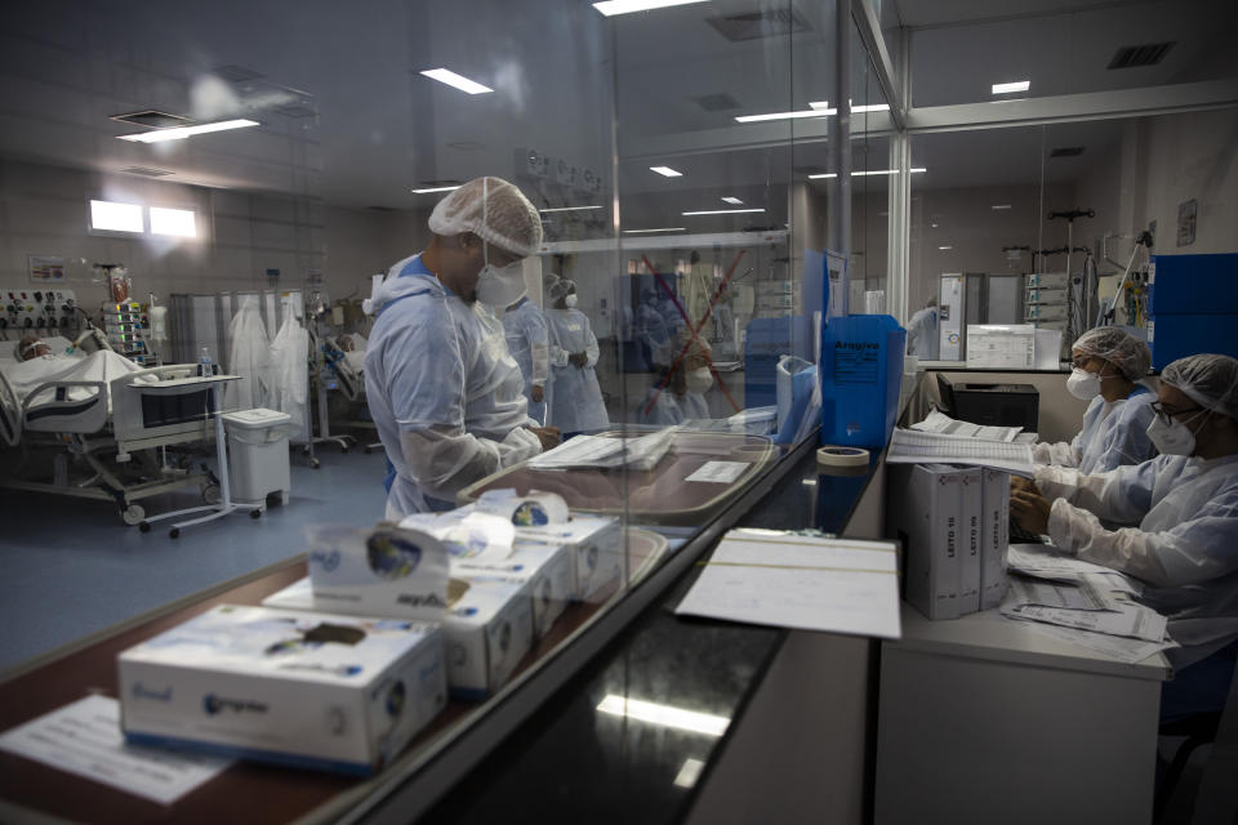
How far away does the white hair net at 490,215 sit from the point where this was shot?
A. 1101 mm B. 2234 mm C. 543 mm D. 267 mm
B. 2234 mm
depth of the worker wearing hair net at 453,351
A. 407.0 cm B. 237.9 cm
B. 237.9 cm
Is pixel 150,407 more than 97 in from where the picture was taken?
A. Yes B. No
B. No
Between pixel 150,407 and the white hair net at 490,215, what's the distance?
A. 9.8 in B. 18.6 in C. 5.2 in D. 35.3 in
D. 35.3 in
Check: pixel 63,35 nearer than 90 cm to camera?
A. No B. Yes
A. No
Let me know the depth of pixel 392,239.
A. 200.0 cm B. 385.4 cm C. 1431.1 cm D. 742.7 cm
A. 200.0 cm
